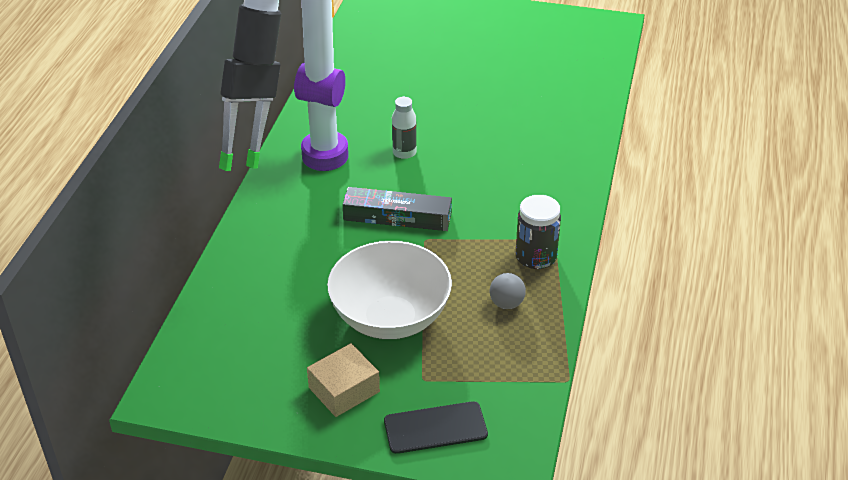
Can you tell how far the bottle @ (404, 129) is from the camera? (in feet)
7

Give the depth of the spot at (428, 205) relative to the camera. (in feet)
7

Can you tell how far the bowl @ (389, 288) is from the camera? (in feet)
6

